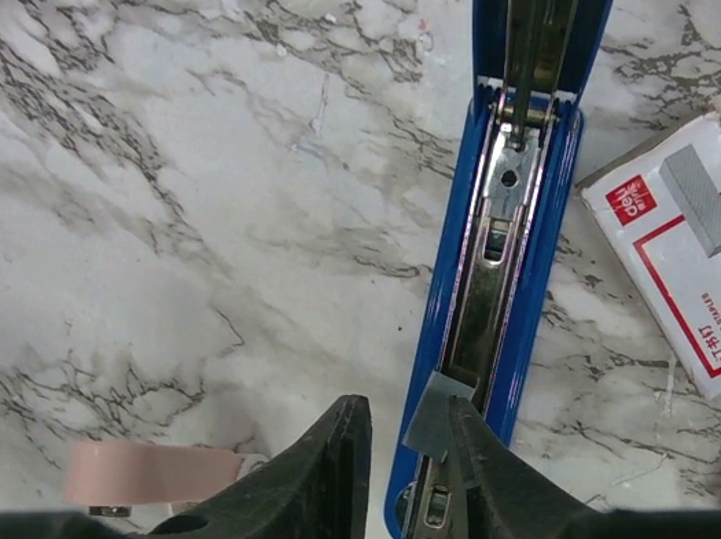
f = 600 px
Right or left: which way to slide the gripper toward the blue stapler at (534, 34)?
I'd say right.
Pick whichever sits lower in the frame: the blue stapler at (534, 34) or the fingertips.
The fingertips are lower in the frame.
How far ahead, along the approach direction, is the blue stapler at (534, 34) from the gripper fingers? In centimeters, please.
3.3 centimetres.
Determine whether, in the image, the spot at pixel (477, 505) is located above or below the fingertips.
The spot at pixel (477, 505) appears below the fingertips in the image.
